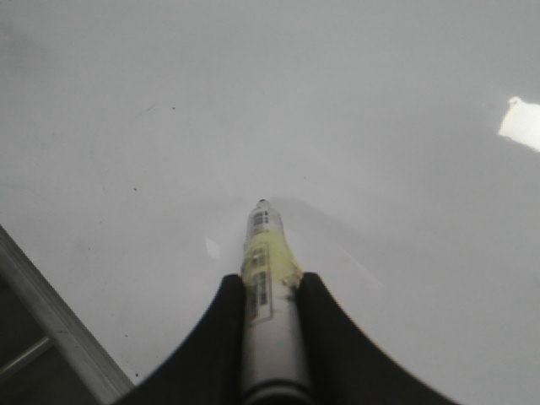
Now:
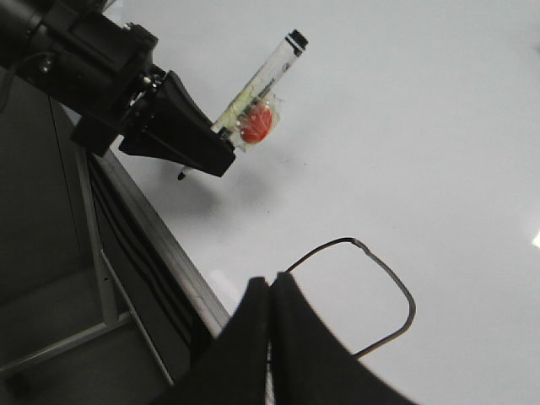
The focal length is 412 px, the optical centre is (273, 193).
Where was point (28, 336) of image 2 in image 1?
out of view
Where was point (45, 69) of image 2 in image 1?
moved
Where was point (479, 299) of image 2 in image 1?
[436, 255]
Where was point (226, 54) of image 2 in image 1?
out of view
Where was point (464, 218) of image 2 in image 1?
[397, 137]
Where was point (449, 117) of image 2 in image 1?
out of view
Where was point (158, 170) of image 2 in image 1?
out of view
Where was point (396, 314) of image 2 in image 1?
hidden
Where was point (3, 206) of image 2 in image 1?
out of view
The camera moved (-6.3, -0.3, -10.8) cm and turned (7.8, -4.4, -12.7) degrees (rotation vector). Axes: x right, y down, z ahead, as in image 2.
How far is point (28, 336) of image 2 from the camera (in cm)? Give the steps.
Same point in image 1: out of view, so can't triangulate
Estimated depth ~ 125.6 cm
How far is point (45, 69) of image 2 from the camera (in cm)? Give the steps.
Same point in image 1: it moved, so can't triangulate
Estimated depth ~ 24.1 cm
